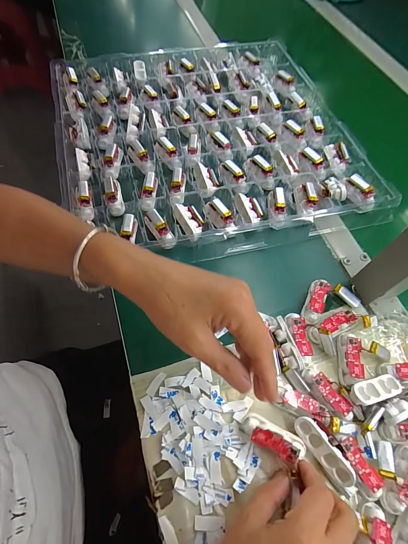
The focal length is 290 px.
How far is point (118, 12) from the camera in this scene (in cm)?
121.8

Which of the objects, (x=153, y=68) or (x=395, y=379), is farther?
(x=153, y=68)

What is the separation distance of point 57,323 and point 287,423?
96.1cm

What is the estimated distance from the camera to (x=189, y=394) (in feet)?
1.005

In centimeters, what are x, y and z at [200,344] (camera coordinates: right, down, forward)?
(-0.3, 5.4, 21.5)

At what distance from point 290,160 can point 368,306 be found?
9.77 inches

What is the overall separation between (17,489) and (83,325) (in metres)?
0.833

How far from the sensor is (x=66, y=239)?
10.21 inches

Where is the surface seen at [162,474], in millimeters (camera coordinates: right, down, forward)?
(-40, 193, 272)

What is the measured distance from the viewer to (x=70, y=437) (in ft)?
1.243

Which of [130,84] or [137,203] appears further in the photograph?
[130,84]

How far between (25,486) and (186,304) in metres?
0.271

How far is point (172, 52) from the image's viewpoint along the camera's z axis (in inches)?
22.58

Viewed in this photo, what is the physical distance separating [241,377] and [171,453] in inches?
4.83

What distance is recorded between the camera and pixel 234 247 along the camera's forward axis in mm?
404

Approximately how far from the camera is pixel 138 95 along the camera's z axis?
1.775 feet

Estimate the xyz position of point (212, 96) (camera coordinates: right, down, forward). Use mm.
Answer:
(12, -307, 527)

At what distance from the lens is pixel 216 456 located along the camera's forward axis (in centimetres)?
27.9

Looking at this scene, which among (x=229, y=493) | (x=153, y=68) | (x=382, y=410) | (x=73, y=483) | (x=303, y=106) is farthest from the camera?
(x=153, y=68)

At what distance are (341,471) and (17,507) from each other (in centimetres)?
31.1

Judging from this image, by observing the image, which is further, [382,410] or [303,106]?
[303,106]

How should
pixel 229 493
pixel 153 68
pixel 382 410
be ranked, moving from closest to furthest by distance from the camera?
pixel 229 493
pixel 382 410
pixel 153 68

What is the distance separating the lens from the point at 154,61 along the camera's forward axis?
22.79 inches
